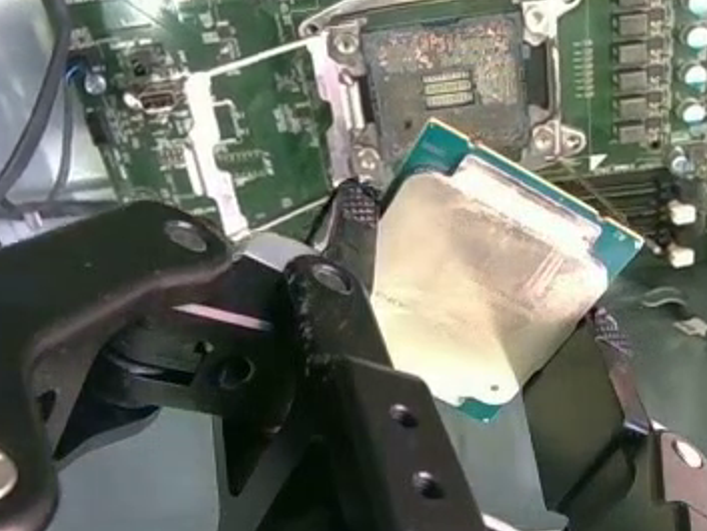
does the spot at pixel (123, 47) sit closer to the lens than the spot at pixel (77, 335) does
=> No.
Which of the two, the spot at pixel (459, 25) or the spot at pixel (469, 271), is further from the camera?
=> The spot at pixel (459, 25).
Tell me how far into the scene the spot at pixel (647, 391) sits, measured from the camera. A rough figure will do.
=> Around 28 centimetres.
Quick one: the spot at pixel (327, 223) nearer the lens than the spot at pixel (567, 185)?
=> Yes.
